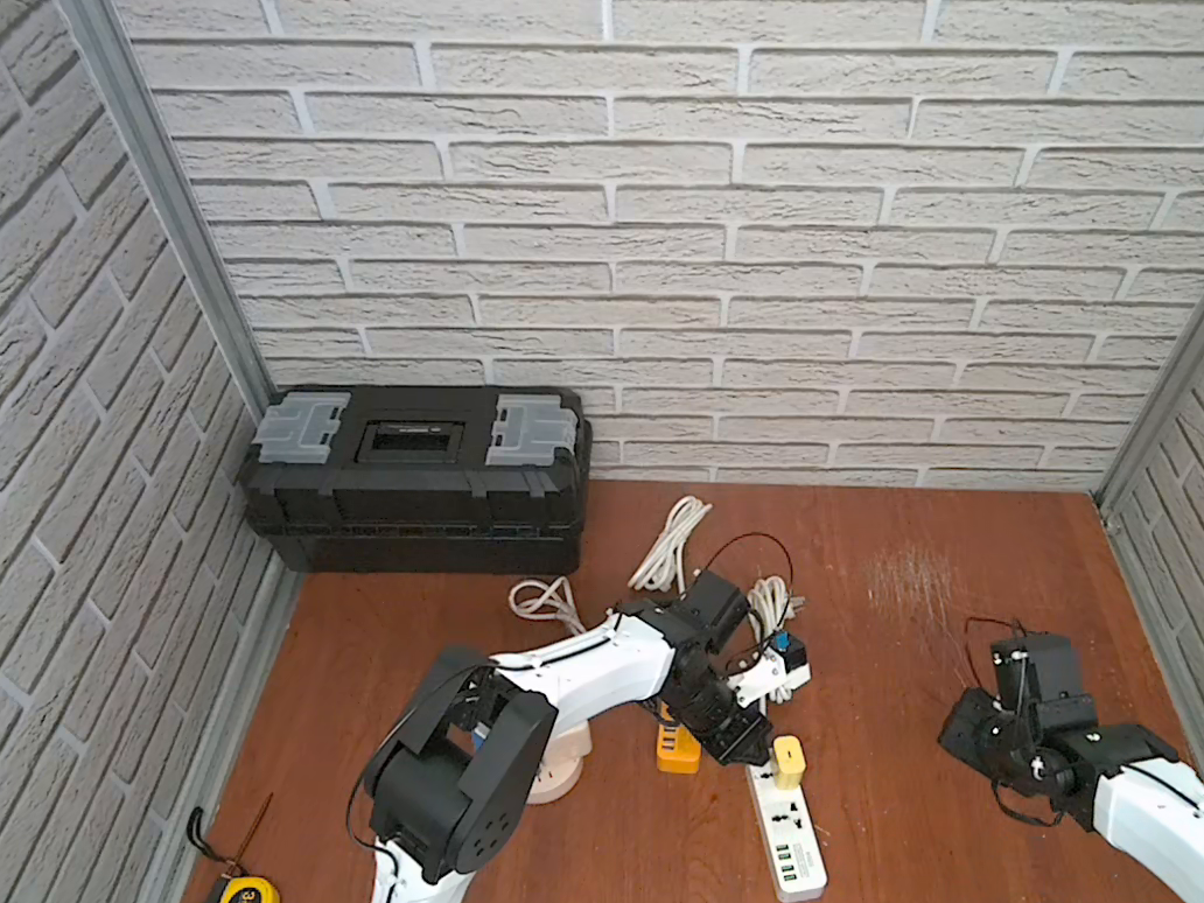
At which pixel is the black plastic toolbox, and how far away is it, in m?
(334, 478), 1.005 m
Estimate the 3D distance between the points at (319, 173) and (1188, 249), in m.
0.984
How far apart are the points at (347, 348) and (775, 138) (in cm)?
58.9
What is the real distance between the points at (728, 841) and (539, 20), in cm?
83.9
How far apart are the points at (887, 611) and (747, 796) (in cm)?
32.4
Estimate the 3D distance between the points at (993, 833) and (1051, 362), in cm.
61.0
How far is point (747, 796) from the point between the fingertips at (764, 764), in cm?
4.2
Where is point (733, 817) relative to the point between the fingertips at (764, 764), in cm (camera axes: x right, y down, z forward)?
-3.4, 5.9, 0.3
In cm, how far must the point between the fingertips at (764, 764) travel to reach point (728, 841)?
9.1
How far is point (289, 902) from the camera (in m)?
0.869
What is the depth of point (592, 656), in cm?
64.4
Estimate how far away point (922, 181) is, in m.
0.921
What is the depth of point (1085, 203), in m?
0.943
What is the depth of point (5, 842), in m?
0.708
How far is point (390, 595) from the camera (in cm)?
111.2
